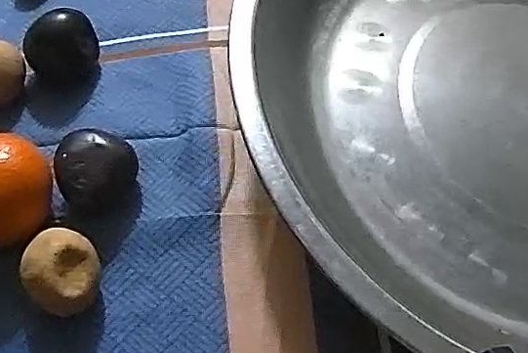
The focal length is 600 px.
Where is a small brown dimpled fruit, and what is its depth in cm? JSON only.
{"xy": [58, 270], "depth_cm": 16.8}
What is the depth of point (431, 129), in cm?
20.3
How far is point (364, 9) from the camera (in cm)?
22.9
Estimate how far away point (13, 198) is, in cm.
17.3
